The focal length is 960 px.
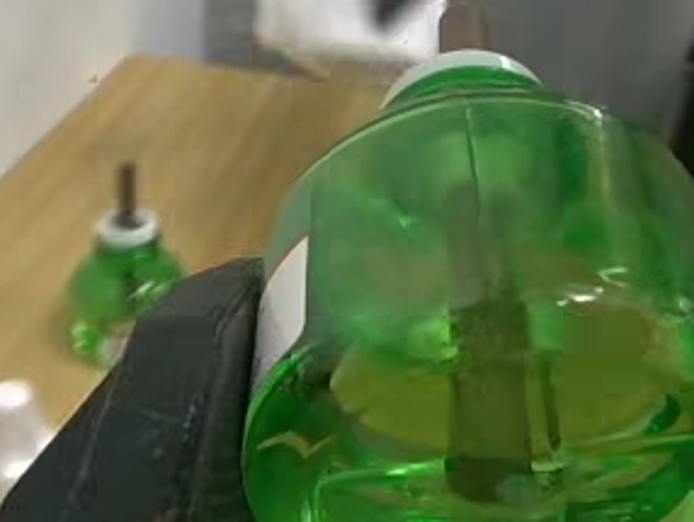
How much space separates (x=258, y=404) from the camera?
0.071 m

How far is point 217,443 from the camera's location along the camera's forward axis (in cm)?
6.8

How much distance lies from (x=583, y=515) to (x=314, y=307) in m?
0.028

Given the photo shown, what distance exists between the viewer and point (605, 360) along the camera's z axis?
0.068 m

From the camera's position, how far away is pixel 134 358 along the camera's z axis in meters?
0.075

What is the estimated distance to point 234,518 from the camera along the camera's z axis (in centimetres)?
7.2

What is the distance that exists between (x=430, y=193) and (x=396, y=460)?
2.1 centimetres

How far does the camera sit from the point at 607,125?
0.086 m

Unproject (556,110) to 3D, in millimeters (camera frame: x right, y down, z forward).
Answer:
(19, -13, 84)

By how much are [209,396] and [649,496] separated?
0.117ft

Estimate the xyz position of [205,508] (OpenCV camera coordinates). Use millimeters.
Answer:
(-9, 16, 65)

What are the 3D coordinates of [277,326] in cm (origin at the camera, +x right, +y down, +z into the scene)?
(-0.5, 0.5, 7.3)

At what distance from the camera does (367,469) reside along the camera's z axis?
0.245ft

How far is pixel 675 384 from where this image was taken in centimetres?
6.9

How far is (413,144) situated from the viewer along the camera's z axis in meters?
0.081
